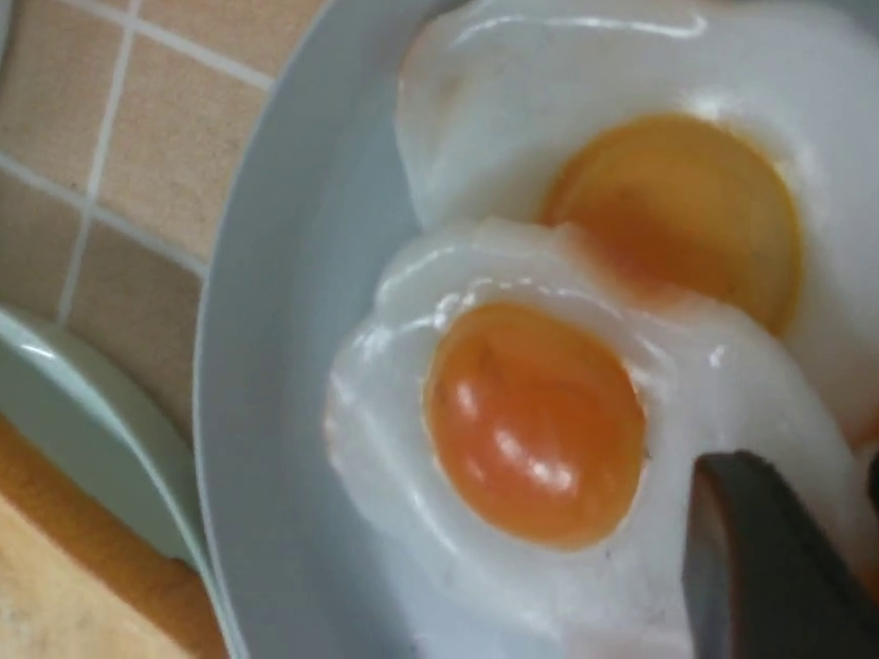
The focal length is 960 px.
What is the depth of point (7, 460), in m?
0.204
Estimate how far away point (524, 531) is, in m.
0.129
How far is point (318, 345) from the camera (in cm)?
16.8
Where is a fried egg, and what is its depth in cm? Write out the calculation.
Location: (649, 112)
Edges: (653, 276), (789, 2)
Span in pixels = √((789 − 653)² + (276 − 2)²) = 306 px
Real span ≈ 3.8 cm
Distance = focal length × real span / span in pixels = 960 × 3.8 / 306 = 11.9 cm
